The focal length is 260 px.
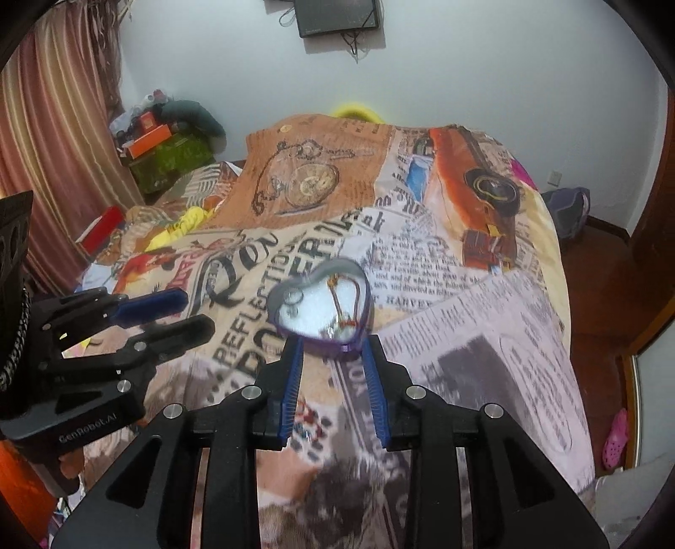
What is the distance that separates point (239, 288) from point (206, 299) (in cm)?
6.5

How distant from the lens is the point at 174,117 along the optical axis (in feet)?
3.700

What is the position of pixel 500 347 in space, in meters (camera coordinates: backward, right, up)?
(-0.195, 0.157, -0.062)

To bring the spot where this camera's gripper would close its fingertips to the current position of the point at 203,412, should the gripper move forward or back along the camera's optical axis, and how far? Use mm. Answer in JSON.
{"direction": "back", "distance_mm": 60}

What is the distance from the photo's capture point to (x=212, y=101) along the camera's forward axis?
4.188 feet

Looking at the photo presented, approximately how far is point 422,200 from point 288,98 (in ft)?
3.919

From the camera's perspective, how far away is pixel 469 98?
3.030ft

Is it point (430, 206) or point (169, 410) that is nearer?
point (169, 410)

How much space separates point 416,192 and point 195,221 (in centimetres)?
54.4

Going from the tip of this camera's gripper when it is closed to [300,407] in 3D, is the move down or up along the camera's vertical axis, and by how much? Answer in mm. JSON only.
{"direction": "down", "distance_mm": 69}

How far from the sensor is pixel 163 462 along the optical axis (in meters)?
0.044

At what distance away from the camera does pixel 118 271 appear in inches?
25.33

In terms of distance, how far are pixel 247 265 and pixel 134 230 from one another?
77.3 centimetres

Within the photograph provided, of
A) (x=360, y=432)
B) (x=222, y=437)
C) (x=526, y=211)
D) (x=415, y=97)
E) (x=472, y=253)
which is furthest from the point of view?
(x=415, y=97)

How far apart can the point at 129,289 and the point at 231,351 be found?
10.49 inches

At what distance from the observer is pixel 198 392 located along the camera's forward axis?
20.2 centimetres

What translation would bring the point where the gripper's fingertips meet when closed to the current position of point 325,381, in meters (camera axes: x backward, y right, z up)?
(-0.082, -0.004, -0.051)

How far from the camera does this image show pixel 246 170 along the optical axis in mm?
648

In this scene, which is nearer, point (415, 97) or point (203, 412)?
point (203, 412)

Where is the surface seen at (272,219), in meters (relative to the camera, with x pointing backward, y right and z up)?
(-0.538, -0.120, 0.128)

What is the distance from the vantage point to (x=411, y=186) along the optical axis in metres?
0.504

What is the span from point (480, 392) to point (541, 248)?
409 mm

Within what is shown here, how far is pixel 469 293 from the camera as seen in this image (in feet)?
0.809

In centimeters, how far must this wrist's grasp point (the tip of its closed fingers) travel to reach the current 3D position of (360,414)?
9.1

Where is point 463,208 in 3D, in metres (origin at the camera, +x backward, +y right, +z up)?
(-0.479, 0.281, 0.148)

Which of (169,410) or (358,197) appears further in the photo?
(358,197)

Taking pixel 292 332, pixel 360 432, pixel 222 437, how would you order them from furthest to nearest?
pixel 292 332
pixel 360 432
pixel 222 437
